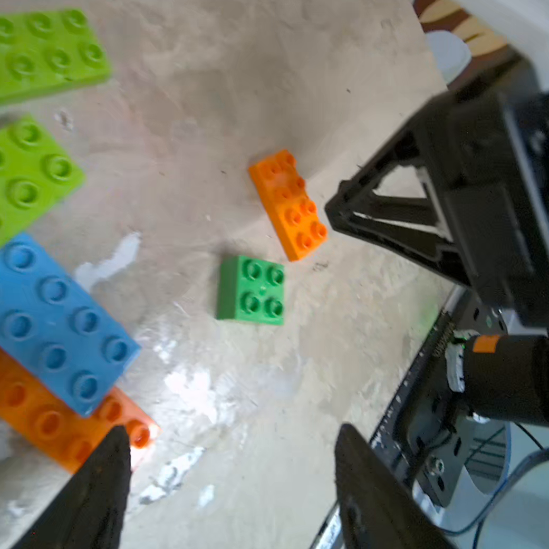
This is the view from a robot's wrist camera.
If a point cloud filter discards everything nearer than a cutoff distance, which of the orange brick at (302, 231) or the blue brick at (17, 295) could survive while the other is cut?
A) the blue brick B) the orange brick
B) the orange brick
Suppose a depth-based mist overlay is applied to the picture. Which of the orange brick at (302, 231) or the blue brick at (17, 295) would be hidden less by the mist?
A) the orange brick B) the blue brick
B) the blue brick
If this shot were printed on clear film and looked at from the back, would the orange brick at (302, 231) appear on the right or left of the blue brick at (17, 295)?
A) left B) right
A) left
